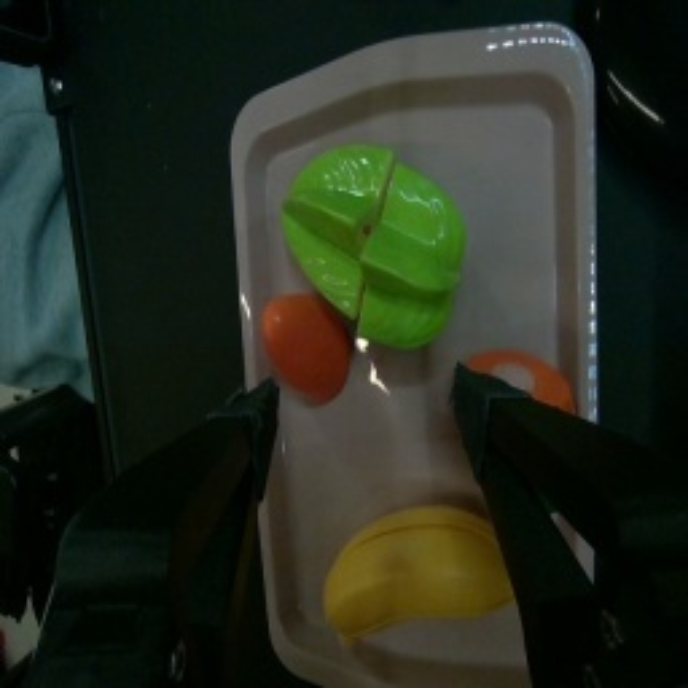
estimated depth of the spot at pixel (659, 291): 14 centimeters
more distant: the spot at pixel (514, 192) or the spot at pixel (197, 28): The spot at pixel (197, 28)
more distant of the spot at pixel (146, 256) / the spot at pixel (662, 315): The spot at pixel (146, 256)
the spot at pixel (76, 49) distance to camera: 22 centimeters
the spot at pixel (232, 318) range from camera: 21 centimeters
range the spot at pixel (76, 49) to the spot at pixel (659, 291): 28 centimeters
